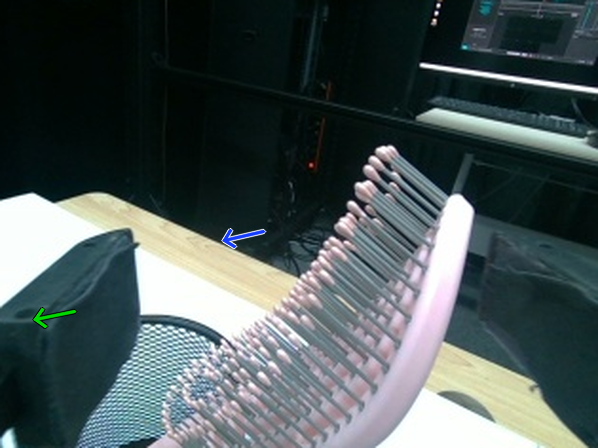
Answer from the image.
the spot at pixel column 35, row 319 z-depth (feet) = 0.2
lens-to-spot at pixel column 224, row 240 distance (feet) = 5.5
